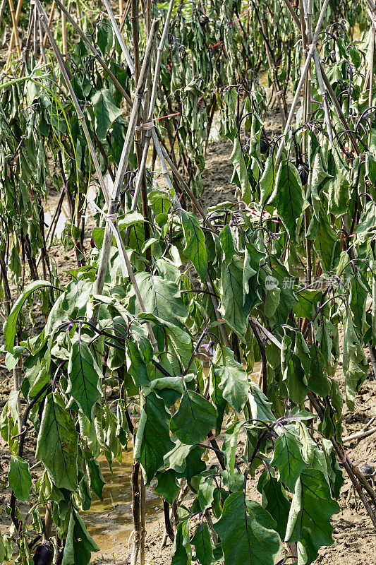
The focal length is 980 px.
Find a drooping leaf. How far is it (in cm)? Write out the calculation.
Pixel: (233, 287)
Endpoints: (226, 226), (239, 335)
Apparent span = √((239 − 226)² + (335 − 226)²) = 110 px
True span ≈ 20.0 cm
Depth = focal length × true span ÷ apparent span = 980 × 20.0 ÷ 110 = 178.2 cm
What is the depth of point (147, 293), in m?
1.718
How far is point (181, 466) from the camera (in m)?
1.639
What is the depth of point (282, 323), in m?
1.902
